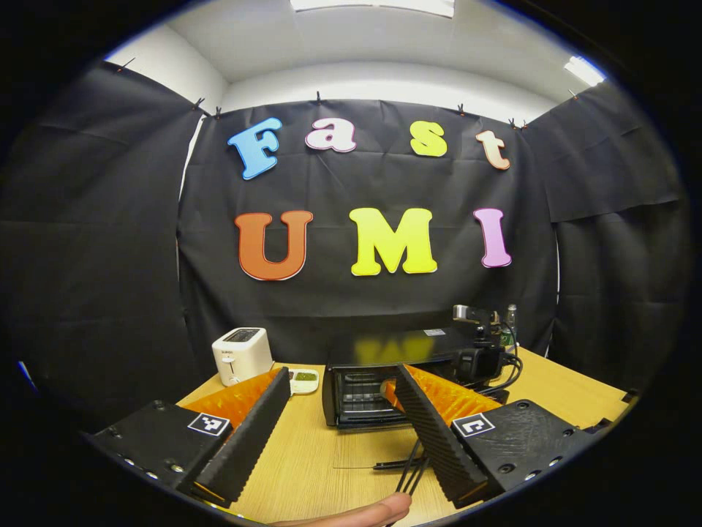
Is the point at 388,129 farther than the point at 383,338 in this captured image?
Yes

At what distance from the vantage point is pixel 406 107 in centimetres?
90.8

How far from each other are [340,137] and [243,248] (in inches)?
26.30

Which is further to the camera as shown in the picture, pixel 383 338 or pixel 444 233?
pixel 444 233

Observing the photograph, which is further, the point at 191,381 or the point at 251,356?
the point at 191,381

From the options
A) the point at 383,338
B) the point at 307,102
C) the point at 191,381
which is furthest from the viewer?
the point at 307,102

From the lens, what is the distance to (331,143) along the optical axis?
888 mm

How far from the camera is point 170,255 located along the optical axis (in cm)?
68.5

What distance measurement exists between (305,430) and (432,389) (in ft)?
1.352

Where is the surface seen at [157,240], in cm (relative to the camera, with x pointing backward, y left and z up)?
(-62.7, 69.7, 10.1)

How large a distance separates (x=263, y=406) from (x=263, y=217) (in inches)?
32.67

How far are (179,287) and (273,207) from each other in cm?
51.4

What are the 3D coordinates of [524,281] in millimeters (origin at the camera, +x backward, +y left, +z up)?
(-821, -766, -84)

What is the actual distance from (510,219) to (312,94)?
122.0 centimetres

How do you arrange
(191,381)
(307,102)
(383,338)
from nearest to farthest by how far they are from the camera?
1. (383,338)
2. (191,381)
3. (307,102)

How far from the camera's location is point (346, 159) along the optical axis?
866 mm

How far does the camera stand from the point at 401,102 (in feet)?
2.977

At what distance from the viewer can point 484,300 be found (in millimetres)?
817

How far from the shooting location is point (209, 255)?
77.5 centimetres

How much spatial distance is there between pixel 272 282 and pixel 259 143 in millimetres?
699

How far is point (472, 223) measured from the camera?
849 millimetres

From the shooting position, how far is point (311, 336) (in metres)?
0.792

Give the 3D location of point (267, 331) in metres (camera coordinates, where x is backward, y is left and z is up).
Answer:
(-0.787, 0.308, -0.285)
